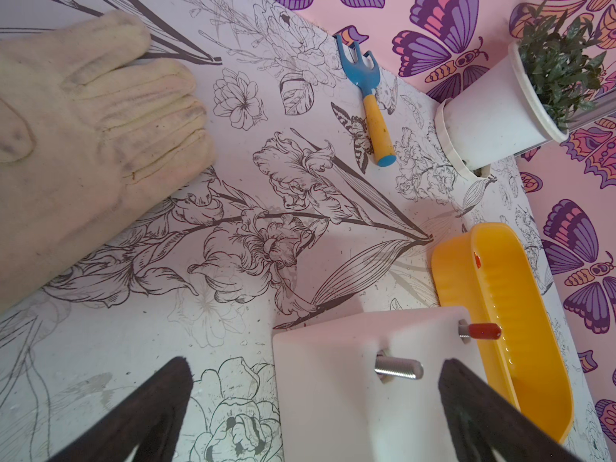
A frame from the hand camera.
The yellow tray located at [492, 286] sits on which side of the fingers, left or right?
That's right.
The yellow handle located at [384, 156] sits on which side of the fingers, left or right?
That's right.
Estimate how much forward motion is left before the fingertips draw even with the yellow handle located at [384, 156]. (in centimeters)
The yellow handle located at [384, 156]: 27.7 centimeters.
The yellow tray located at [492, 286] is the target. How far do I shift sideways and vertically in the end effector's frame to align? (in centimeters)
Move 28.4 centimeters to the right and 18.0 centimeters down.
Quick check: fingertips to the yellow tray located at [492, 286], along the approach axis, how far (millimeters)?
269 millimeters in the pointing direction.
